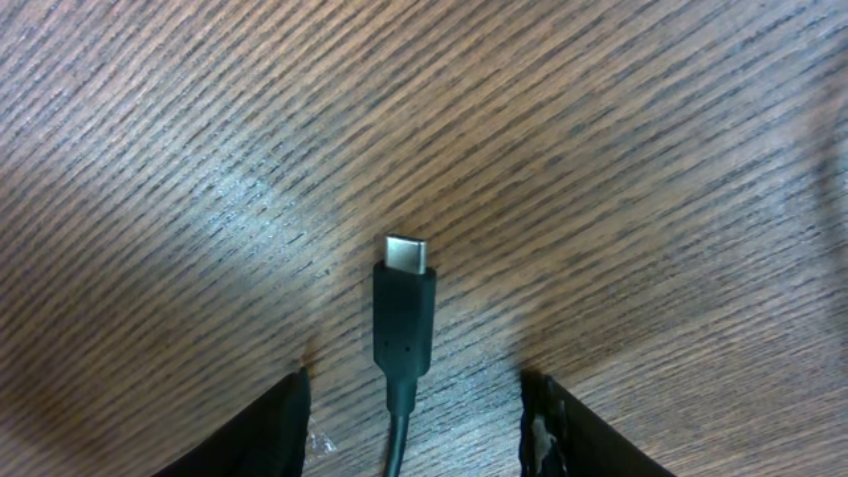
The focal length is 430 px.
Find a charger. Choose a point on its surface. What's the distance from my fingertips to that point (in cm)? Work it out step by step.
Where the fingertips would meet: at (419, 395), depth ≈ 9.5 cm
Charger: at (404, 318), depth ≈ 8.7 cm
Forward = object depth − fingertip depth = 8.7 − 9.5 = -0.8 cm
Right of the fingertips ≈ -0.3 cm
Down from the fingertips ≈ -1.8 cm
Distance = √(forward² + right² + down²) = √((-0.8)² + (-0.3)² + (-1.8)²) = 2.0 cm
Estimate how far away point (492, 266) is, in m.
0.09
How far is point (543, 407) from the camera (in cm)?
8.4
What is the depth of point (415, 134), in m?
0.08
